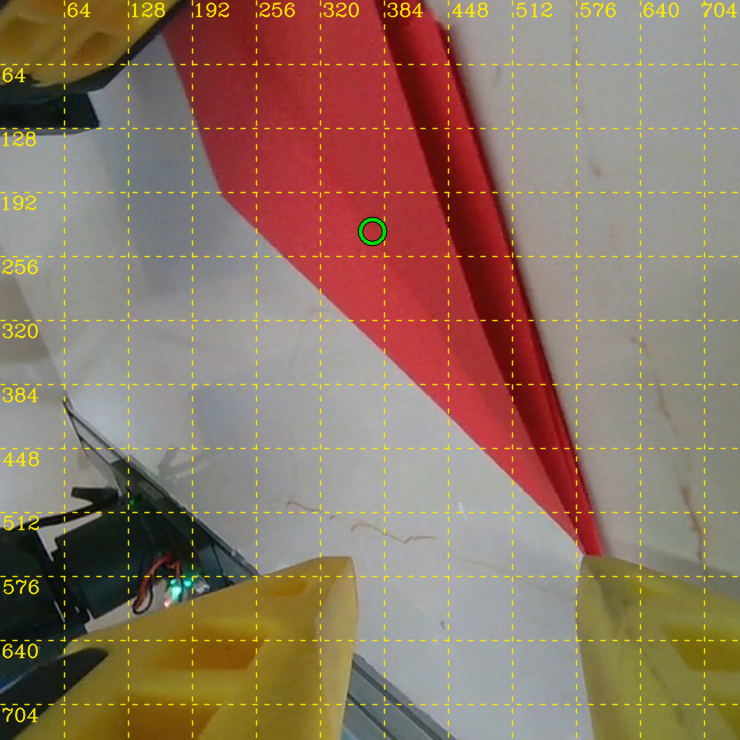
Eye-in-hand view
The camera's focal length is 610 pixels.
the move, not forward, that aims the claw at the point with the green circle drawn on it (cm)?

left by 1.9 / up by 4.2

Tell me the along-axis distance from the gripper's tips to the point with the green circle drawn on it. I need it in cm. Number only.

5.2

